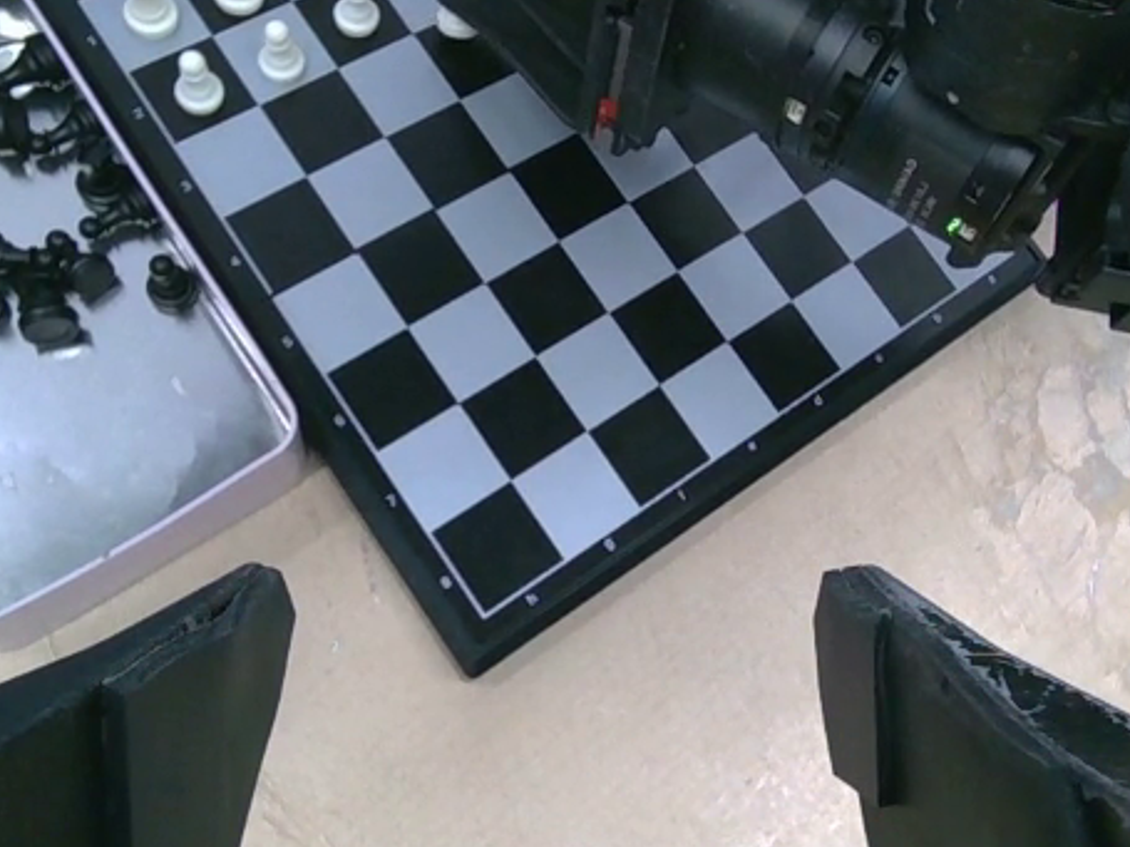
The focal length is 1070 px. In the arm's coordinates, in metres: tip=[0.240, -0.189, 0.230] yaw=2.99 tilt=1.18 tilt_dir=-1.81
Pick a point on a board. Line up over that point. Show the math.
Board: pixel (572, 326)
Going straight down, the gripper lands at: (460, 701)
Gap right in the picture ≈ 0.031 m
Gap up in the picture ≈ 0.126 m
Picture right, in the arm's axes = (cos(yaw), sin(yaw)) = (cos(2.99), sin(2.99)) = (-0.989, 0.151)
Picture up, in the arm's axes = (-sin(yaw), cos(yaw)) = (-0.151, -0.989)
Move = gap right * picture right + gap up * picture up = 0.031 * (-0.989, 0.151) + 0.126 * (-0.151, -0.989) = (-0.050, -0.120) m
Target = tip + move = (0.240, -0.189) + (-0.050, -0.120) = (0.190, -0.309) m
Distance to move = sqrt((-0.050)^2 + (-0.120)^2) = 0.130 m
Lined up already (within 0.02 m)? 0.130 >= 0.02, so no
